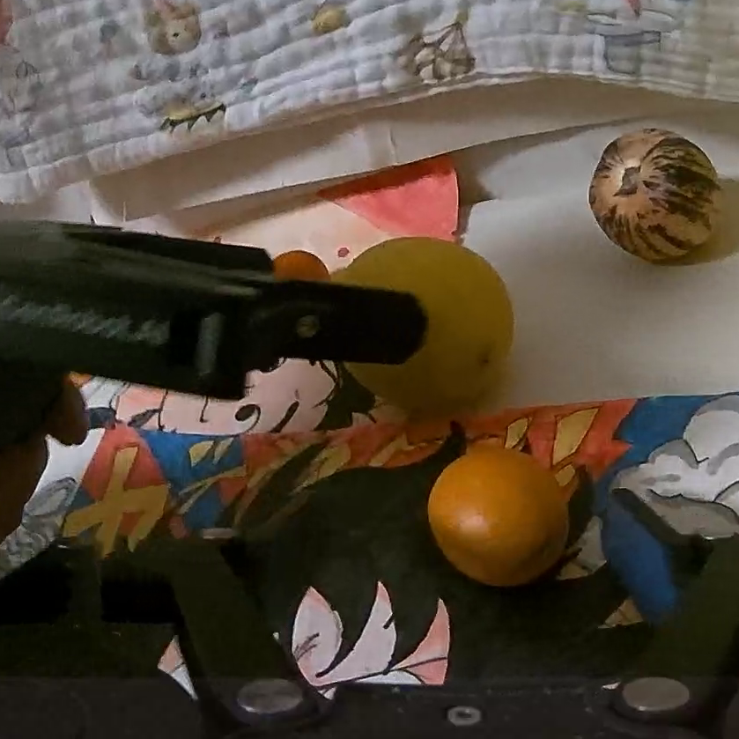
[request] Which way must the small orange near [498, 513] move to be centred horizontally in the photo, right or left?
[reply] left
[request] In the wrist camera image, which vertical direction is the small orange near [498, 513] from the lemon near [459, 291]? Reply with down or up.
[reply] down
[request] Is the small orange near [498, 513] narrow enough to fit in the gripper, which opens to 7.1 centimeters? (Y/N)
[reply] Y
